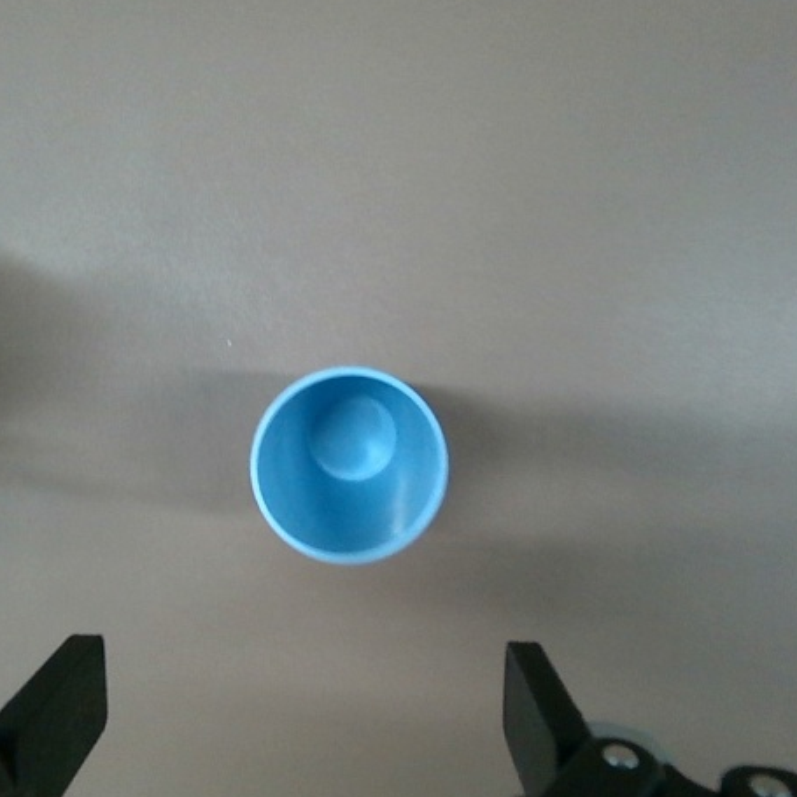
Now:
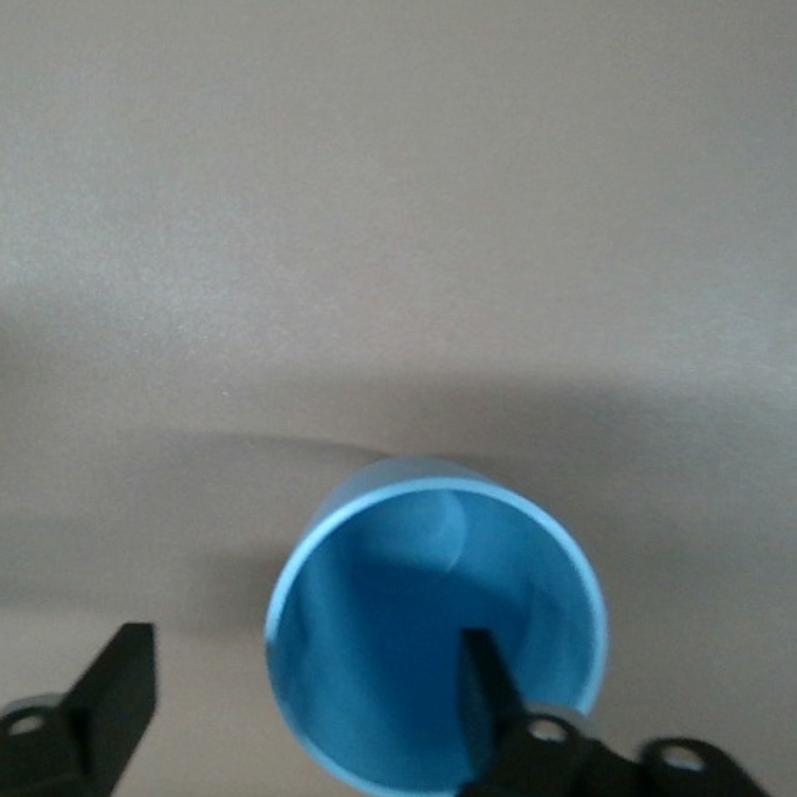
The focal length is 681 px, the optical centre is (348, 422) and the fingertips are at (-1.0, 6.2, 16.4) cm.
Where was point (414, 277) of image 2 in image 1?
[357, 261]
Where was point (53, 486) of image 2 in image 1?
[113, 410]
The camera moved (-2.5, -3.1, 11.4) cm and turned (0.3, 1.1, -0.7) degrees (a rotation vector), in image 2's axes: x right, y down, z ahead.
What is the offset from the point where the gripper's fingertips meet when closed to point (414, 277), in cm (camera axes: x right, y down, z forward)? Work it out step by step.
Same point in image 1: (357, 261)
Lens distortion: small
Without the rotation = (357, 261) rotated by (-0.3, -1.1, 0.7) degrees = (346, 265)
Shift in x = 346 - 414 = -68 px
Pixels from centre = 346 - 348 = -2 px
Depth = (focal length · move right - pixels from centre · move ahead) / shift = (681 · (-2.5) - (-2) · 11.4) / (-68) = (-1702.5 - (-22.8)) / (-68) = -1679.7 / (-68) = 24.7 cm
Right of the camera = (x - centre x) · depth / focal length = (414 - 348) · 24.7 / 681 = 2.4 cm
Down from the camera = (y - centre y) · depth / focal length = (277 - 422) · 24.7 / 681 = -5.3 cm
From the fingertips = (right, down, depth) - fingertips = (2.4, -5.3, 24.7) - (-1.0, 6.2, 16.4) = (3.4, -11.5, 8.3) cm
Between the fingers? no
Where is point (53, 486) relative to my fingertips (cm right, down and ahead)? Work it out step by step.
Same point in image 1: (113, 410)
Lens distortion: small
Without the rotation = (113, 410) rotated by (-0.3, -1.1, 0.7) degrees = (98, 411)
Shift in y = 411 - 486 = -75 px
Pixels from centre = 411 - 422 = -11 px
Depth = (focal length · move down - pixels from centre · move ahead) / shift = (681 · (-3.1) - (-11) · 11.4) / (-75) = (-2111.1 - (-125.4)) / (-75) = -1985.7 / (-75) = 26.5 cm
Right of the camera = (x - centre x) · depth / focal length = (53 - 348) · 26.5 / 681 = -11.5 cm
Down from the camera = (y - centre y) · depth / focal length = (486 - 422) · 26.5 / 681 = 2.5 cm
From the fingertips = (right, down, depth) - fingertips = (-11.5, 2.5, 26.5) - (-1.0, 6.2, 16.4) = (-10.5, -3.7, 10.1) cm
Between the fingers? no
